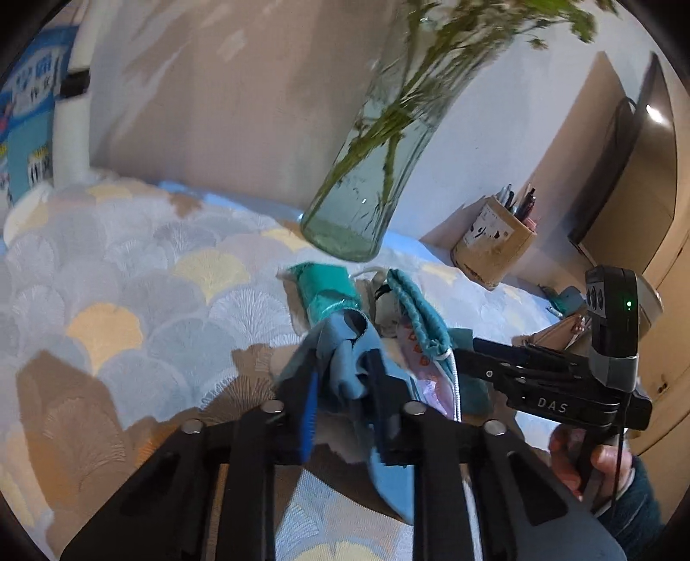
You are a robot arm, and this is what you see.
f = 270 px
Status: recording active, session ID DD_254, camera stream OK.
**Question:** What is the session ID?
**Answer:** The session ID is DD_254.

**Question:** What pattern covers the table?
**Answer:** It has a pattern of overlapping scallops, like fish scales or fans.

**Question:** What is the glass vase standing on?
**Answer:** The patterned tablecloth.

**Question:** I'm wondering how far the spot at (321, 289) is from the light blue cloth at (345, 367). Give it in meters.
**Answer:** 0.083 m

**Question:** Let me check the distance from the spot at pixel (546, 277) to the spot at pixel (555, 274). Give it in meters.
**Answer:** 0.043 m

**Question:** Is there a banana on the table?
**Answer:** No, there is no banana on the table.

